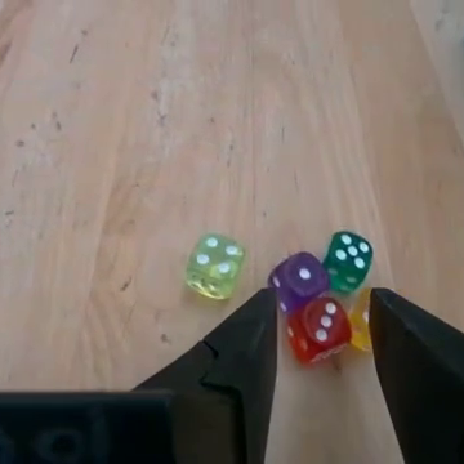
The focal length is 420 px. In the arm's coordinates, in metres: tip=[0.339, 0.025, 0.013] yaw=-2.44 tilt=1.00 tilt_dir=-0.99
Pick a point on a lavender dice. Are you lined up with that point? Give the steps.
Lavender dice: pixel (298, 279)
Going straight down, the gripper lands at: (316, 314)
Offset right in the picture ≈ -0.006 m
Offset up in the picture ≈ 0.010 m
Picture right, in the arm's axes = (cos(yaw), sin(yaw)) = (cos(-2.44), sin(-2.44)) = (-0.764, -0.645)
Picture up, in the arm's axes = (-sin(yaw), cos(yaw)) = (0.645, -0.764)
Move = offset right × picture right + offset up × picture up = -0.006 × (-0.764, -0.645) + 0.010 × (0.645, -0.764) = (0.011, -0.004) m
New position = tip + move = (0.339, 0.025) + (0.011, -0.004) = (0.350, 0.021) m
Distance to move = √(0.011² + (-0.004)²) = 0.012 m
Lined up (within 0.02 m)? 0.012 < 0.02, so yes
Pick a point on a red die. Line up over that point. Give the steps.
Red die: pixel (319, 324)
Going straight down, the gripper lands at: (316, 314)
Offset right in the picture ≈ 0.001 m
Offset up in the picture ≈ -0.002 m
Picture right, in the arm's axes = (cos(yaw), sin(yaw)) = (cos(-2.44), sin(-2.44)) = (-0.764, -0.645)
Picture up, in the arm's axes = (-sin(yaw), cos(yaw)) = (0.645, -0.764)
Move = offset right × picture right + offset up × picture up = 0.001 × (-0.764, -0.645) + (-0.002) × (0.645, -0.764) = (-0.002, 0.001) m
New position = tip + move = (0.339, 0.025) + (-0.002, 0.001) = (0.337, 0.026) m
Distance to move = √((-0.002)² + 0.001²) = 0.002 m
Lined up before moving (within 0.02 m)? 0.002 < 0.02, so yes
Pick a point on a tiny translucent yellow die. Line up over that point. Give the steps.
Tiny translucent yellow die: pixel (358, 313)
Going straight down, the gripper lands at: (316, 314)
Offset right in the picture ≈ 0.015 m
Offset up in the picture ≈ 0.005 m
Picture right, in the arm's axes = (cos(yaw), sin(yaw)) = (cos(-2.44), sin(-2.44)) = (-0.764, -0.645)
Picture up, in the arm's axes = (-sin(yaw), cos(yaw)) = (0.645, -0.764)
Move = offset right × picture right + offset up × picture up = 0.015 × (-0.764, -0.645) + 0.005 × (0.645, -0.764) = (-0.008, -0.013) m
New position = tip + move = (0.339, 0.025) + (-0.008, -0.013) = (0.331, 0.012) m
Distance to move = √((-0.008)² + (-0.013)²) = 0.015 m
Lined up before moving (within 0.02 m)? 0.015 < 0.02, so yes
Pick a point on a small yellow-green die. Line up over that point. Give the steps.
Small yellow-green die: pixel (218, 255)
Going straight down, the gripper lands at: (316, 314)
Offset right in the picture ≈ -0.028 m
Offset up in the picture ≈ 0.013 m
Picture right, in the arm's axes = (cos(yaw), sin(yaw)) = (cos(-2.44), sin(-2.44)) = (-0.764, -0.645)
Picture up, in the arm's axes = (-sin(yaw), cos(yaw)) = (0.645, -0.764)
Move = offset right × picture right + offset up × picture up = -0.028 × (-0.764, -0.645) + 0.013 × (0.645, -0.764) = (0.030, 0.008) m
New position = tip + move = (0.339, 0.025) + (0.030, 0.008) = (0.369, 0.033) m
Distance to move = √(0.030² + 0.008²) = 0.031 m
Lined up before moving (within 0.02 m)? 0.031 ≥ 0.02, so no
